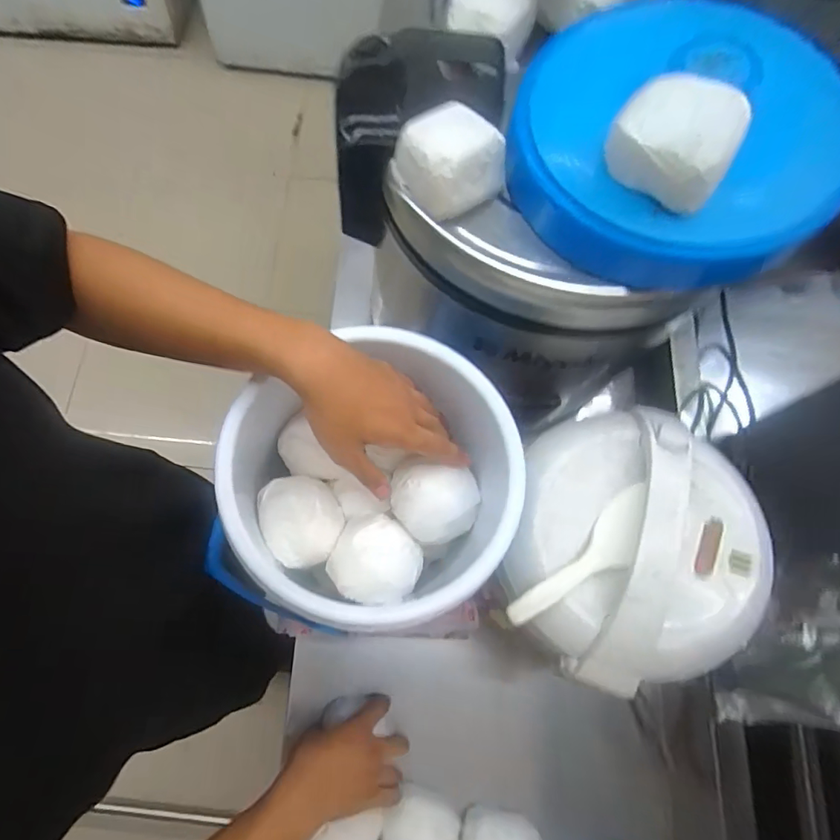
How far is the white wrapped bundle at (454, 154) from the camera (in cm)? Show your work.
Edges: (448, 102), (448, 220)
True size ~ 9.8 cm
Size in the image = 220 - 102 = 118 px
Focal length ~ 490 px
Distance = focal length * true size / size in the image = 490 * 9.8 / 118 = 40.7 cm
